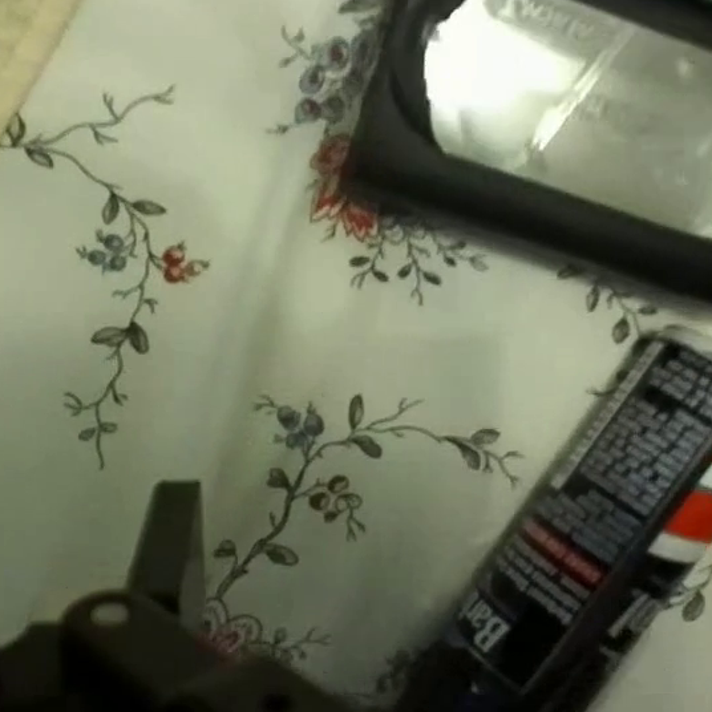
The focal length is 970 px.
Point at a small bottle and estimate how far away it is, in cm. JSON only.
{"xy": [606, 506], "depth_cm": 21.2}
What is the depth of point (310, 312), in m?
0.210
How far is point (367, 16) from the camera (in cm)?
19.9
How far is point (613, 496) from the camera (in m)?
0.212
